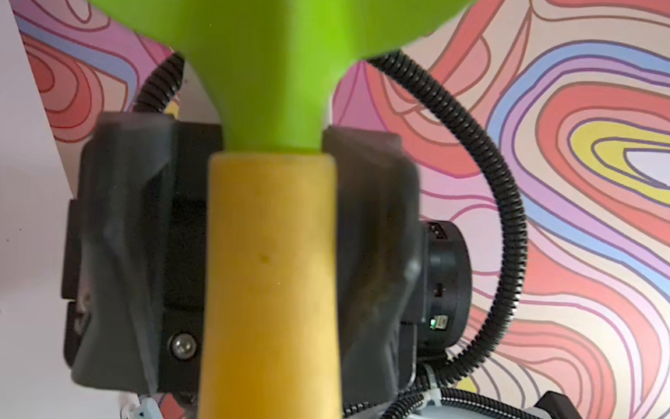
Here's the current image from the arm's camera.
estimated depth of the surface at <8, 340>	0.406 meters
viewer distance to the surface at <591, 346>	0.701 meters
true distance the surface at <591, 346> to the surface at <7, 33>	0.789 meters
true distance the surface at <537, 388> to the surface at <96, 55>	0.698 meters
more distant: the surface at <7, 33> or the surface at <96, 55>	the surface at <96, 55>
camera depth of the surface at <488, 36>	0.684 meters
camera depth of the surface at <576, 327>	0.700 meters
